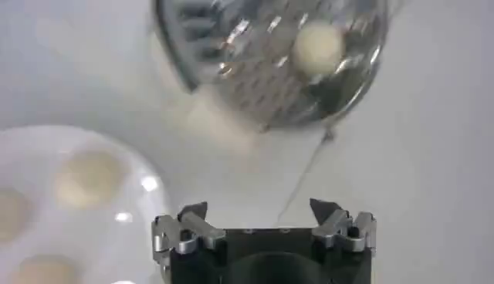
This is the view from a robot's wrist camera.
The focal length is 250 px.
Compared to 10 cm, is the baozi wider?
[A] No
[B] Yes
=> [A]
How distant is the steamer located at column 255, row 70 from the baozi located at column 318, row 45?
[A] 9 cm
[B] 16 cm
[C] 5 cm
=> [A]
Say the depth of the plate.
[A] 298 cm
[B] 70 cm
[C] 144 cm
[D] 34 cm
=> [D]
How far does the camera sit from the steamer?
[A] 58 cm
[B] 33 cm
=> [B]
